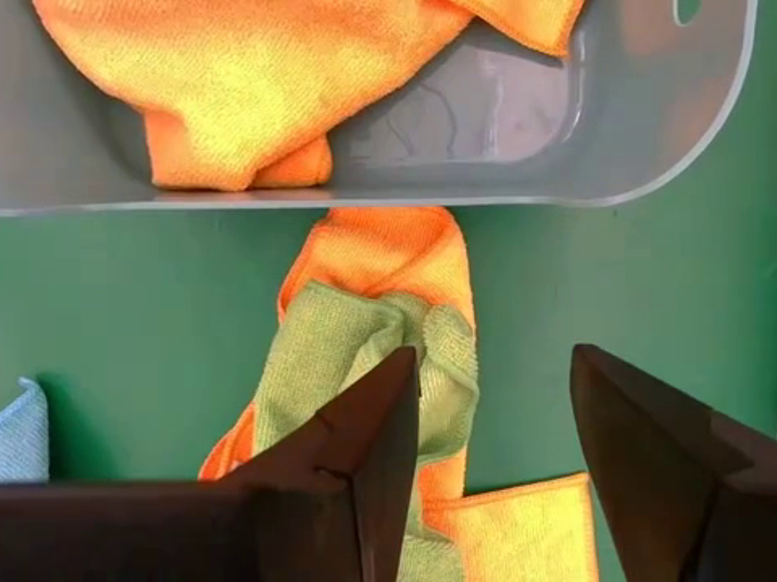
In the gripper frame, how far must I translate up or down so I'm aligned with the blue towel at [7, 447]? Answer: Down 0.113m.
Distance from the jaw tips to the blue towel at [7, 447] along the approach axis? Answer: ~0.126m.
Ignoring left-right and up-down, how far ahead of the fingers along the approach axis is the green towel at [340, 330]? Answer: ~0.132m.
Is the green towel at [340, 330] on the left or right of the gripper as seen in the photo? Answer: Left.
How far should you strafe to line up with the blue towel at [7, 447]? Answer: Left 0.235m.
